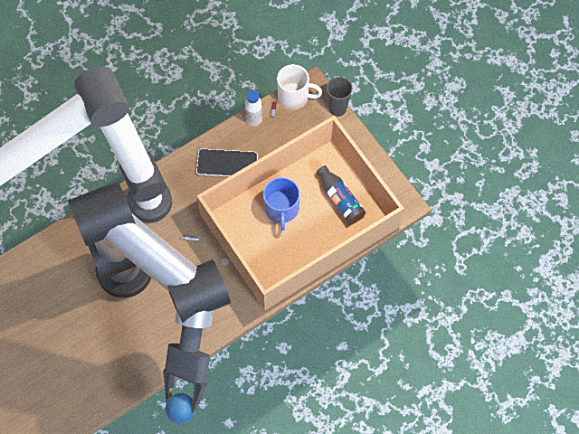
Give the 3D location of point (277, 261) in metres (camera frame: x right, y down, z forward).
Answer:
(-0.030, 0.110, 2.737)

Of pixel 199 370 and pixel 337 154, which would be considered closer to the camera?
pixel 199 370

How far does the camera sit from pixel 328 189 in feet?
9.070

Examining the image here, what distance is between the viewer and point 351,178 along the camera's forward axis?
282.4cm

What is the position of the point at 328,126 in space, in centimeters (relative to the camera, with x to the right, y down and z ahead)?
(9.8, -22.7, 277.5)

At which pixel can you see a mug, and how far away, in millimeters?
(281, 201), 2795 millimeters

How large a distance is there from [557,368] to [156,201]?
4.728 ft

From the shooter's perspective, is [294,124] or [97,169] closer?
[294,124]

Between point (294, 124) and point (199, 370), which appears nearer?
point (199, 370)

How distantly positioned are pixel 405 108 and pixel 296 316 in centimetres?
83.2

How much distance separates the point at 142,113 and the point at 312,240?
4.009 ft

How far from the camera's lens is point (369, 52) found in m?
3.860

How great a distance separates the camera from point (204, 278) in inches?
92.56

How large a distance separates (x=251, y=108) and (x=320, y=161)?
0.733 feet

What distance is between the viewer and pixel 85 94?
2.222m

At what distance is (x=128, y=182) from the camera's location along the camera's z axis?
262.8 centimetres

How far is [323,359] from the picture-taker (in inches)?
135.37

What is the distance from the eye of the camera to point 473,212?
3.630 metres
